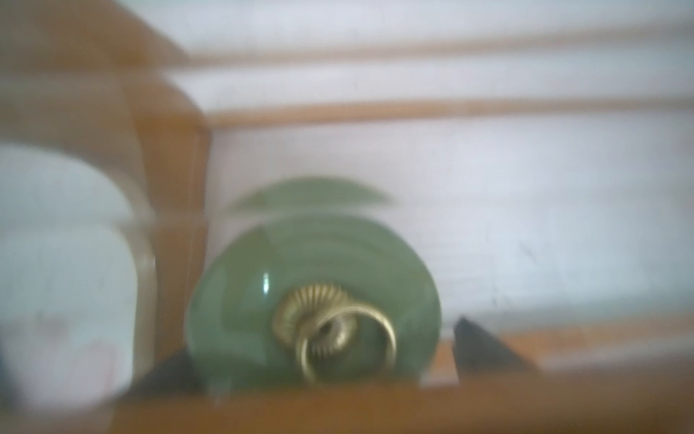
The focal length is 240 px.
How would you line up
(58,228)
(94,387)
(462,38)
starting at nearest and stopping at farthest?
(94,387)
(58,228)
(462,38)

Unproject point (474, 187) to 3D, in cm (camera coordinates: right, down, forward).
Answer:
(9.6, -1.6, 17.6)

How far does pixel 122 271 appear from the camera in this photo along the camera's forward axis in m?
0.16

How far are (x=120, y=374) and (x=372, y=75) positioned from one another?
0.841 feet

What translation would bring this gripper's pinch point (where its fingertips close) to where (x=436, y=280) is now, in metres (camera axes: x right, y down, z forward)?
(0.062, -0.007, 0.067)

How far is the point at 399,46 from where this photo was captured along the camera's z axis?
201 millimetres

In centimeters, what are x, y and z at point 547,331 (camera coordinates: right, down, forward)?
(13.0, 7.1, 15.3)

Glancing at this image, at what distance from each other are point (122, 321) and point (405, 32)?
288 millimetres

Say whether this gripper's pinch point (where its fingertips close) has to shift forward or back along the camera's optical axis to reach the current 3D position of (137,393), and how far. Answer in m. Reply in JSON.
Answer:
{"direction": "back", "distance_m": 0.034}

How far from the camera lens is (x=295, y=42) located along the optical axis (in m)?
0.20

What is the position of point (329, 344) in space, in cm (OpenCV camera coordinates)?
(-0.3, 3.2, 6.3)

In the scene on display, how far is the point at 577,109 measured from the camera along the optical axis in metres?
0.19

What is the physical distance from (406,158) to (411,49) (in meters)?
0.09

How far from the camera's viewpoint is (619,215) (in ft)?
0.57

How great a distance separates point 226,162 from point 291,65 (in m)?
0.09

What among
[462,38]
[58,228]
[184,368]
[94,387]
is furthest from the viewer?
[462,38]

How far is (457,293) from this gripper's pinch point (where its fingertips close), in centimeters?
10.0

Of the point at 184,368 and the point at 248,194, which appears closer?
the point at 184,368

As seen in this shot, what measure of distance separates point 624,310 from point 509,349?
16.3 centimetres

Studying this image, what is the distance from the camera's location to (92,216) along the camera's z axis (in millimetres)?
170

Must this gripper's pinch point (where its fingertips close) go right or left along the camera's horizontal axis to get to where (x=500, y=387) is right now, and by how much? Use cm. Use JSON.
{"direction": "right", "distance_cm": 3.9}

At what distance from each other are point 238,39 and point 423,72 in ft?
0.50

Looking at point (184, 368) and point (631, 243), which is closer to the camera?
point (184, 368)

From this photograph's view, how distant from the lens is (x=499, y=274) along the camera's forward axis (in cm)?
16.4

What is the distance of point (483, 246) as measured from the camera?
0.549 feet

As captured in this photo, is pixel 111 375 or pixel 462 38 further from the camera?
pixel 462 38

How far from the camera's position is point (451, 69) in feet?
0.65
